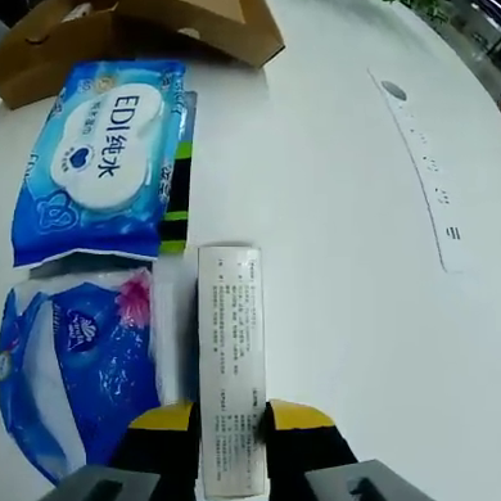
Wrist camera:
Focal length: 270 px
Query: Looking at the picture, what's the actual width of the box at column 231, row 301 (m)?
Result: 0.027 meters
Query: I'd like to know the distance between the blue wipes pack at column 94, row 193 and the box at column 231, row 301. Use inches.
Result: 4.2 inches
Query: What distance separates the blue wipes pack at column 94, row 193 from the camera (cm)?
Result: 14.3 centimeters
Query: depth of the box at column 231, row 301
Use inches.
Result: 4.6 inches
